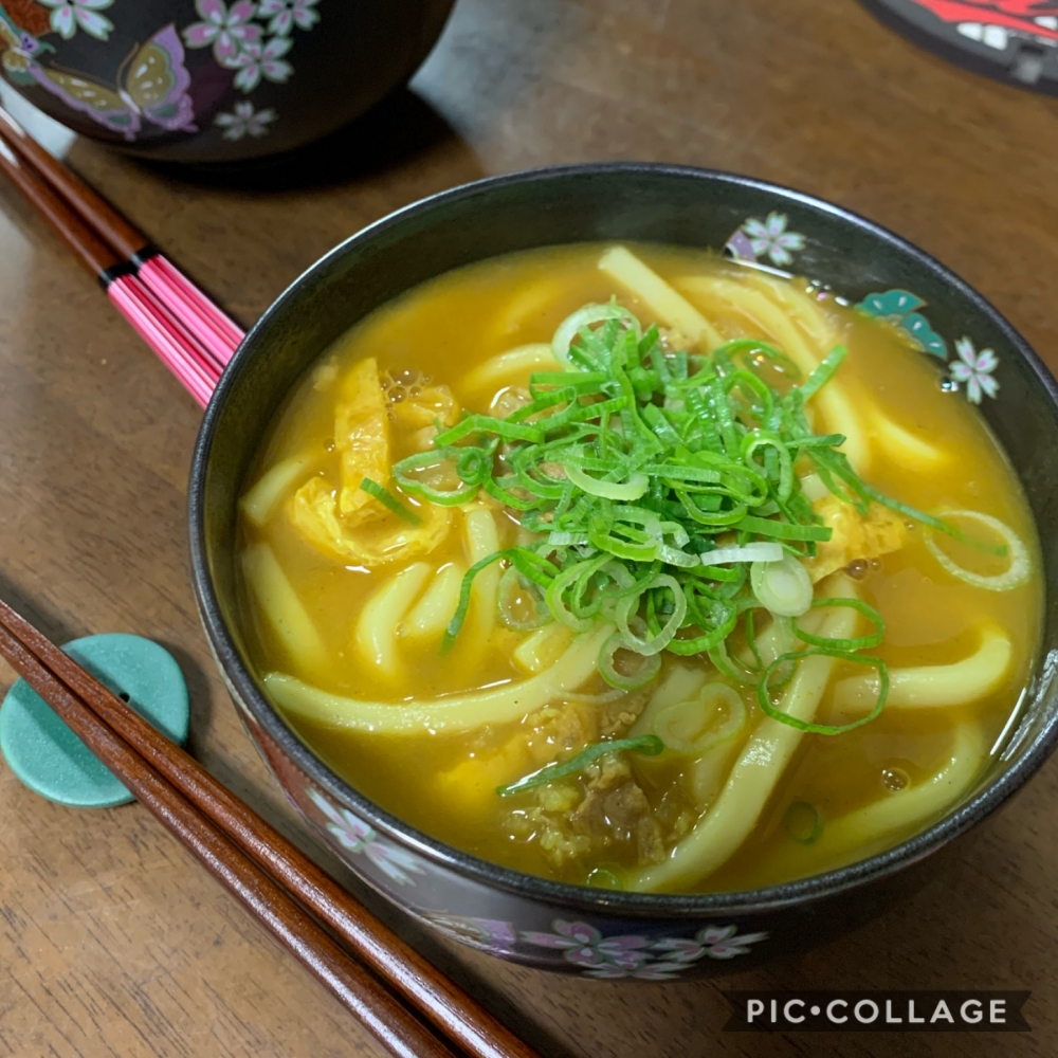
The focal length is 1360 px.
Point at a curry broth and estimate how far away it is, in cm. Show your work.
Location: (894, 582)
Edge pixels: (247, 525), (1040, 607)
Size in the image = sqrt((1040 - 247)^2 + (607 - 525)^2) = 797 px
Actual size ≈ 13.3 cm
Distance = focal length * actual size / size in the image = 1360 * 13.3 / 797 = 22.7 cm
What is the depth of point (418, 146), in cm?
31.1
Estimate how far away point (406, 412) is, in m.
0.242
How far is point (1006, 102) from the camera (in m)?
0.318
